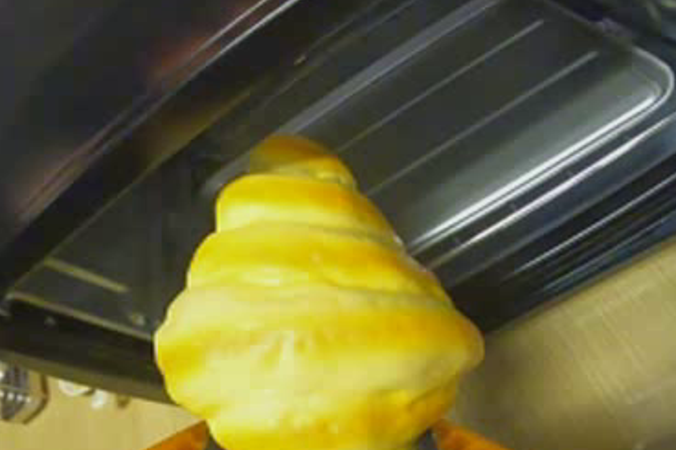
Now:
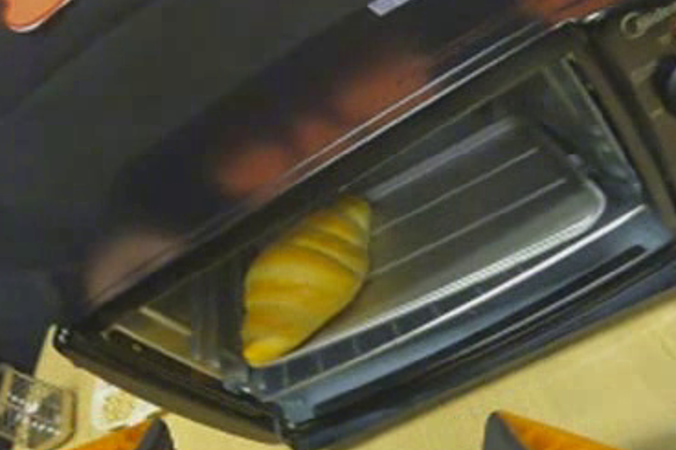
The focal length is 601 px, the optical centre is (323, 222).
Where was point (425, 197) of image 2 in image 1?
[404, 94]
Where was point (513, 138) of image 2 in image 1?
[507, 10]
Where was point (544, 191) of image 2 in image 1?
[568, 73]
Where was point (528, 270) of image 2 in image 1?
[574, 174]
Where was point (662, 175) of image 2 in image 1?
out of view
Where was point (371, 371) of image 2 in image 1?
hidden
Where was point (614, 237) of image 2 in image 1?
out of view
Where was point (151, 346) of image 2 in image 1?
[88, 313]
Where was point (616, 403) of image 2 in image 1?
out of view
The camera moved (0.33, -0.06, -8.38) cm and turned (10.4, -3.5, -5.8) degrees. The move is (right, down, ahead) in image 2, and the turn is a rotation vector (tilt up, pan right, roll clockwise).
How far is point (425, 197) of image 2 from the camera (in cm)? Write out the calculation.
Same point in image 1: (404, 94)
Lens distortion: too large to triangulate
Depth: about 38.9 cm
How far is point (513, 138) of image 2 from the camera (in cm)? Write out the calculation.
Same point in image 1: (507, 10)
Lens distortion: too large to triangulate
Depth: about 37.0 cm
